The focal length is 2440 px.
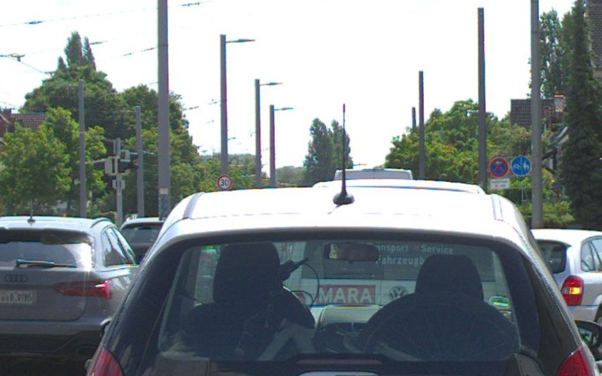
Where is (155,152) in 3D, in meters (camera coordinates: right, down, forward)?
(-3.66, -0.88, 61.61)

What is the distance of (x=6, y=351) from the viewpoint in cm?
2102

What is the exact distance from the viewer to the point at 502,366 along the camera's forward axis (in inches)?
273

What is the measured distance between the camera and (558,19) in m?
72.0

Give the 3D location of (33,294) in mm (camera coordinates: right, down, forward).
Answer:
(-2295, 905, 21040)

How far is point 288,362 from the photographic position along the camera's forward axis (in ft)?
25.6

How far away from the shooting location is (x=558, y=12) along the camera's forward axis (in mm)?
72147

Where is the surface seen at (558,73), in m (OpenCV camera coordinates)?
(7.59, -3.36, 72.05)

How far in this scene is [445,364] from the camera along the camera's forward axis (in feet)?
22.4

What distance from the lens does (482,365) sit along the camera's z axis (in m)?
6.86

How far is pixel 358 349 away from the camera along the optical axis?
25.6 feet

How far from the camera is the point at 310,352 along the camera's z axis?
7.53 meters
